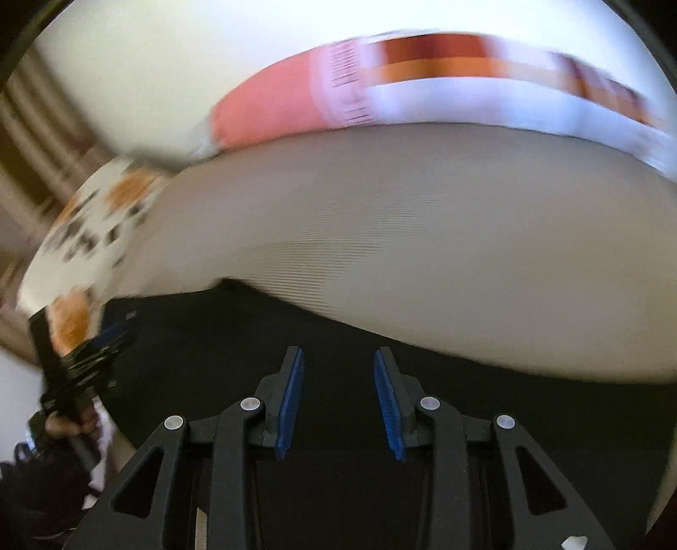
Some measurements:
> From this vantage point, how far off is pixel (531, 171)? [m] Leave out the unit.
0.221
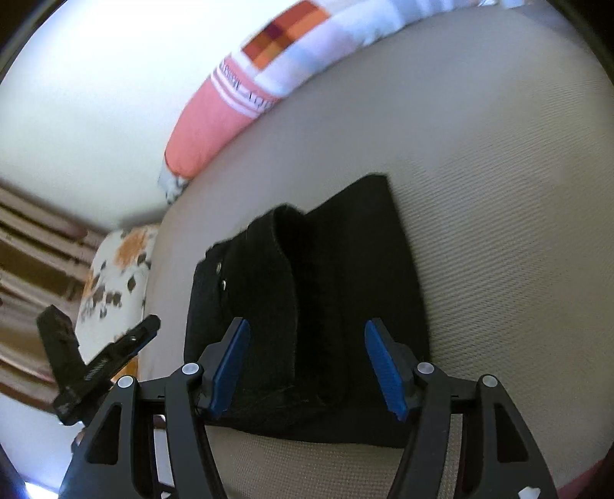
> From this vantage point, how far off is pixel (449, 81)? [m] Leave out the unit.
0.172
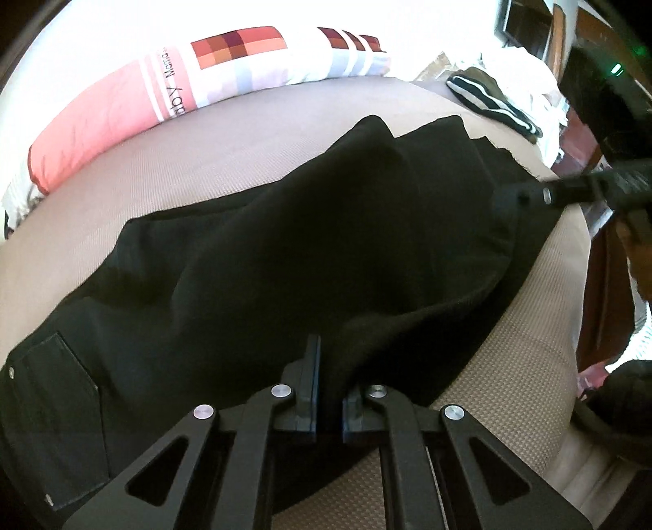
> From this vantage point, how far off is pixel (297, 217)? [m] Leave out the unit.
0.158
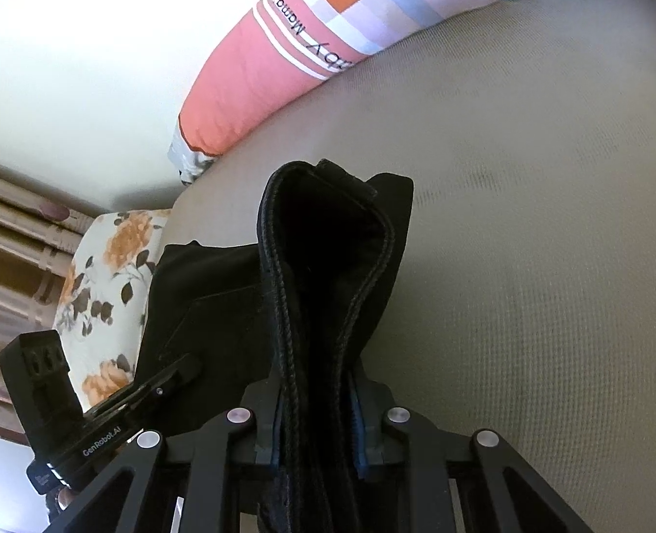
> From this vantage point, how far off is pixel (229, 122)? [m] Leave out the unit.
0.464
